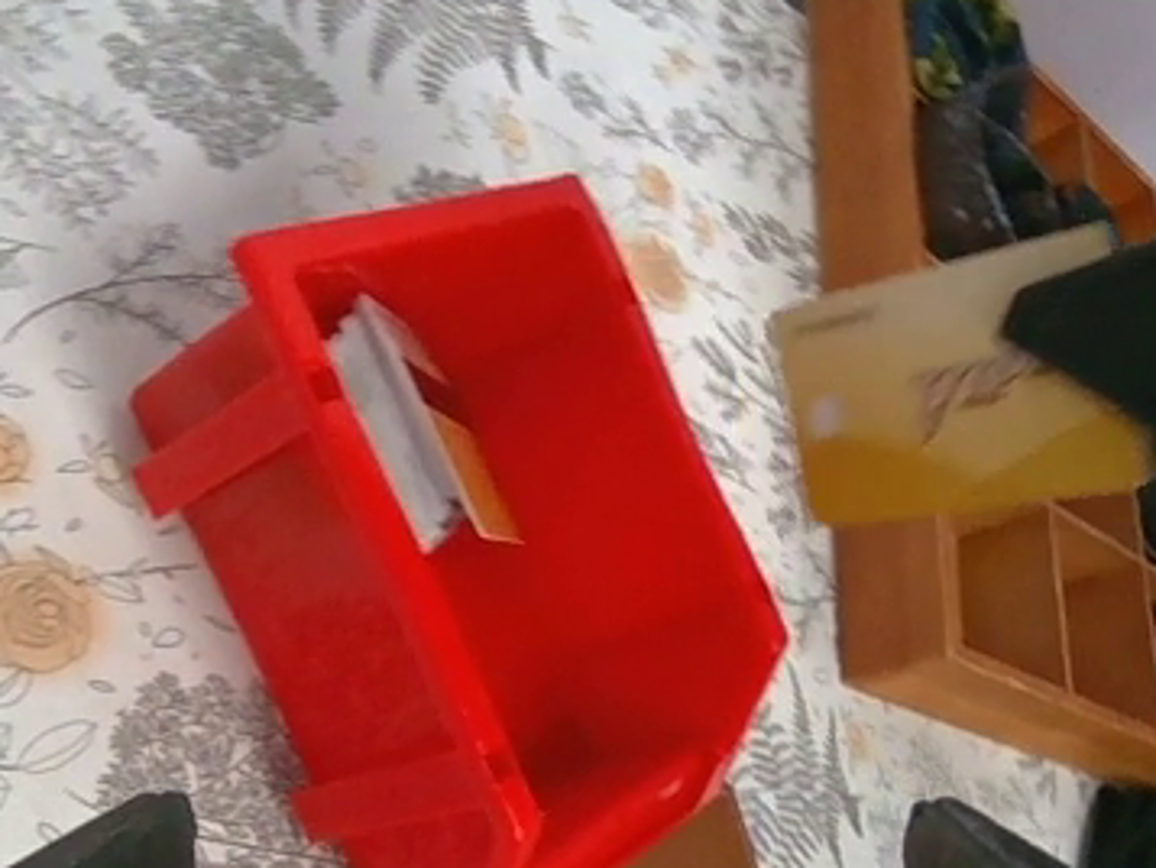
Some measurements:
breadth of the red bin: 12.9 cm
